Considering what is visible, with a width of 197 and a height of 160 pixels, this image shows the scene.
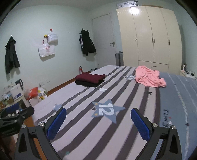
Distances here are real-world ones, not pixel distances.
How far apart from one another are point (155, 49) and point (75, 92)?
179.9 cm

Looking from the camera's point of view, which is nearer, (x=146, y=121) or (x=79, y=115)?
(x=146, y=121)

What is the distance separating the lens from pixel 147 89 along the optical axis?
553 mm

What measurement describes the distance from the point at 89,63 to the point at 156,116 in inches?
108.35

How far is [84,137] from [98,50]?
2904 mm

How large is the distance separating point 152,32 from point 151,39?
18.2 centimetres

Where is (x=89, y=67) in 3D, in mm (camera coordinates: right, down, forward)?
(-346, -462, 2845)

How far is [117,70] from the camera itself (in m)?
1.145

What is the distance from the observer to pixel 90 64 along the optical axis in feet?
9.477

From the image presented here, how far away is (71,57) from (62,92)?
1.722 m

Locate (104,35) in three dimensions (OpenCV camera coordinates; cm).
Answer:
(21.6, -160.9, 243.7)

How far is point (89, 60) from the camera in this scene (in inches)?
109.66

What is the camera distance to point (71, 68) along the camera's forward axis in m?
2.233

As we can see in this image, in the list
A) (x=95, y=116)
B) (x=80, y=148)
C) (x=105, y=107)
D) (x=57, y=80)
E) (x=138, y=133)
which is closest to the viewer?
(x=80, y=148)

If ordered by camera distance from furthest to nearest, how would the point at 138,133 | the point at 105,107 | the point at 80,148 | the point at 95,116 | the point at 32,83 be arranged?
the point at 32,83 → the point at 105,107 → the point at 95,116 → the point at 138,133 → the point at 80,148

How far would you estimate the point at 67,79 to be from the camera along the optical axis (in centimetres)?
217.5

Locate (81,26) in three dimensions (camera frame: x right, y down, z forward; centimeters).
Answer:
(-58.9, -191.1, 220.2)

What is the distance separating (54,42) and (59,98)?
1709 millimetres

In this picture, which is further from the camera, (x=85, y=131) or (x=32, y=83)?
(x=32, y=83)

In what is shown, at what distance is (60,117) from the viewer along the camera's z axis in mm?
80

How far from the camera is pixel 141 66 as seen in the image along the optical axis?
0.969 meters

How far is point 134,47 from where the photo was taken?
1573 mm

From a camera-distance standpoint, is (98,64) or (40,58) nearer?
(40,58)
